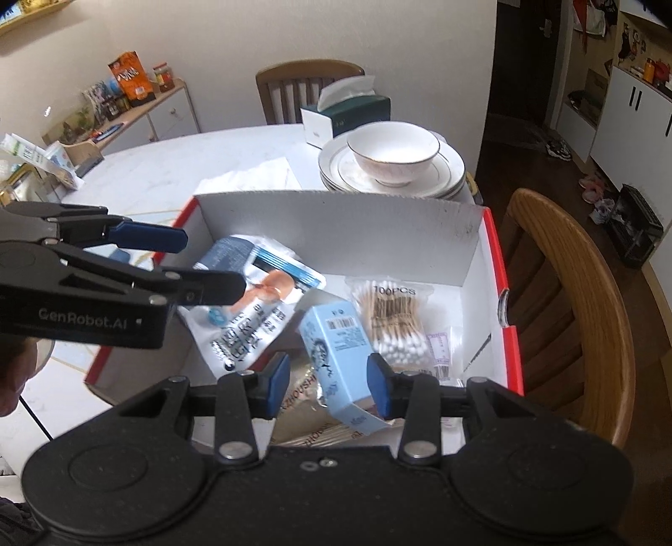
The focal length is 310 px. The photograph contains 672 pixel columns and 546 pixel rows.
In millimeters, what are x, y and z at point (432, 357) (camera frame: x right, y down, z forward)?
(82, 53, 229)

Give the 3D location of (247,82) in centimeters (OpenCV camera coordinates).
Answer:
(-32.6, -83.9, 104.4)

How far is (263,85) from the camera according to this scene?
3.365ft

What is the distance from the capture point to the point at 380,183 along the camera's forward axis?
387 millimetres

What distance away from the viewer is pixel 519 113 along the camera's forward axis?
2.052 metres

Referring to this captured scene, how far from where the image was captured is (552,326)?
0.379 metres

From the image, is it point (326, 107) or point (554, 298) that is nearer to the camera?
point (554, 298)

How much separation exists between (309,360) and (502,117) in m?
2.904

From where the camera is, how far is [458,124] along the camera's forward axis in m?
1.076

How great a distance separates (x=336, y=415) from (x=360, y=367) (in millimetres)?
34

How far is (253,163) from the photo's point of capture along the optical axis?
51.3 cm

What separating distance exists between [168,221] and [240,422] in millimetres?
457

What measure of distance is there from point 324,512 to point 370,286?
21.6cm

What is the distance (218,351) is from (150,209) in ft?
1.240

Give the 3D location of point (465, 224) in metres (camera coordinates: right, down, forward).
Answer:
(0.124, -0.057, 0.258)

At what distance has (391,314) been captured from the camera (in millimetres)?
228

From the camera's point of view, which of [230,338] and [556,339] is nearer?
[230,338]

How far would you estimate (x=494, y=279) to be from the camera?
20.5cm

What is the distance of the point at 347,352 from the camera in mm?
192

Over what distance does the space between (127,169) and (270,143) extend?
1.225 feet

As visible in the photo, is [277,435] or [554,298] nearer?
[277,435]

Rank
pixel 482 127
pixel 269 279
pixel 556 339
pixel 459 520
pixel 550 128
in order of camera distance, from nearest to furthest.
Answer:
1. pixel 459 520
2. pixel 269 279
3. pixel 556 339
4. pixel 482 127
5. pixel 550 128

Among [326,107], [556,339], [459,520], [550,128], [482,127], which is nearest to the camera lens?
[459,520]
